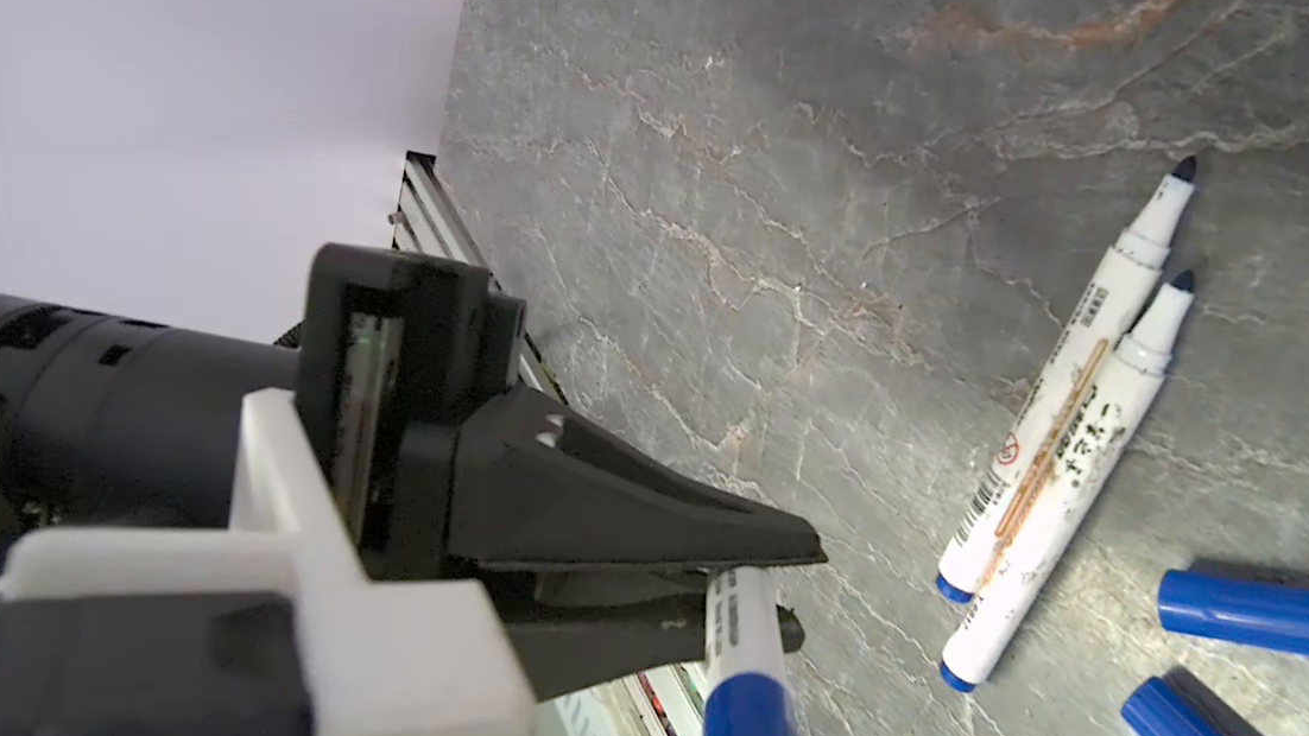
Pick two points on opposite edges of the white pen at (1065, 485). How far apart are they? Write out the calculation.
Real size: about 12.3 cm
Edges: (951, 686), (1188, 272)
Apparent size = sqrt((1188 - 951)^2 + (686 - 272)^2) = 477 px
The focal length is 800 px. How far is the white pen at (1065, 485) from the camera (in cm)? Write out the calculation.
Distance from the camera = focal length * real size / apparent size = 800 * 12.3 / 477 = 20.6 cm
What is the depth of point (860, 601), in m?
0.28
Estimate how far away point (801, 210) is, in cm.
30.0
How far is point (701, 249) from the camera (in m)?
0.35
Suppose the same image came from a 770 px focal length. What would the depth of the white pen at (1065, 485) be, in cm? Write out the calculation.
Distance from the camera = focal length * real size / apparent size = 770 * 12.3 / 477 = 19.9 cm
